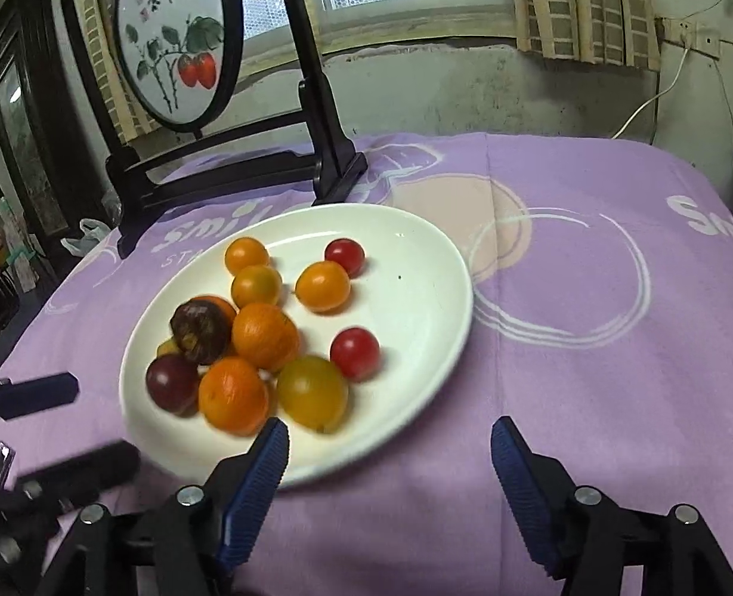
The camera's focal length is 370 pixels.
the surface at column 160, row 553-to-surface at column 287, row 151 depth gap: 34.7 centimeters
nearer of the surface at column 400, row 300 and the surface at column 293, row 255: the surface at column 400, row 300
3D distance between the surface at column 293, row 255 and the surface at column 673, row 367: 30.4 centimeters
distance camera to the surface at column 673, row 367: 15.9 centimeters
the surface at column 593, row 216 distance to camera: 26.8 centimeters
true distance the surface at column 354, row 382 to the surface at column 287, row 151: 30.1 centimeters
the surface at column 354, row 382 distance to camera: 21.3 centimeters
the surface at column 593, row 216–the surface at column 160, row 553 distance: 34.4 centimeters
